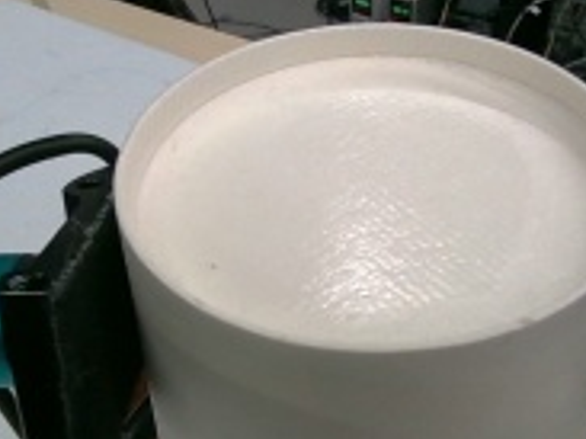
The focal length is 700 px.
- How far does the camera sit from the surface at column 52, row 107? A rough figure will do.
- ~48 centimetres
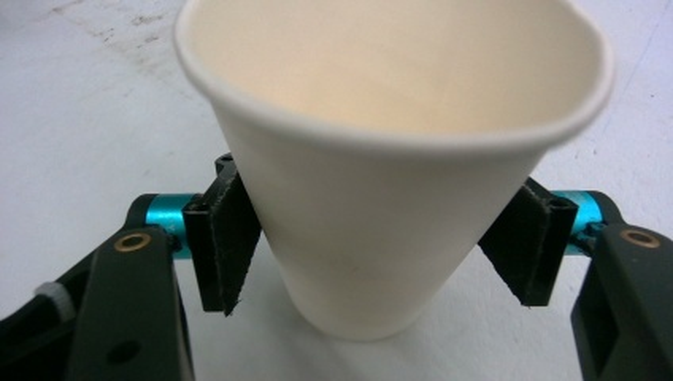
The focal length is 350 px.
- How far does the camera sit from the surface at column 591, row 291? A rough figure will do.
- ~7 centimetres
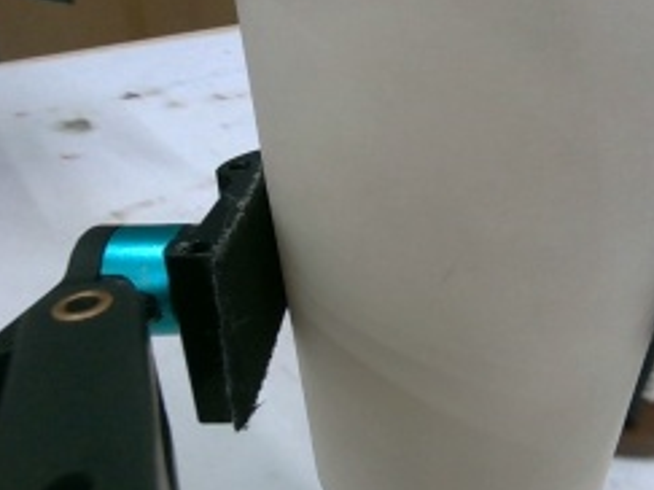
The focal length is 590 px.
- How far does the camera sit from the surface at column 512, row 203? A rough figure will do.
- ~6 centimetres
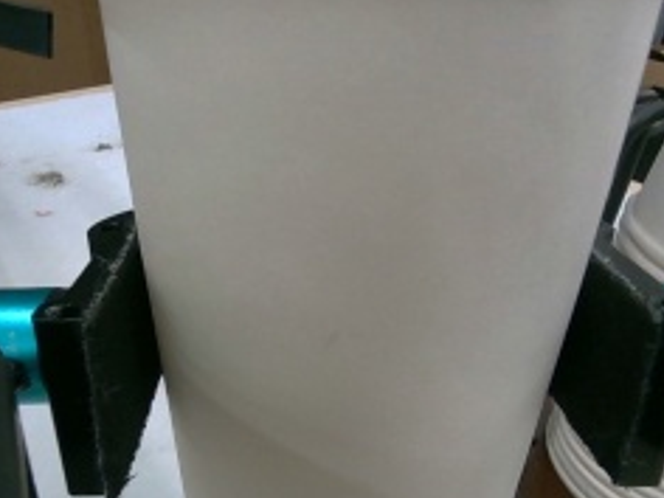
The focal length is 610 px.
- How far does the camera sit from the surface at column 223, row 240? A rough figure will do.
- ~6 centimetres
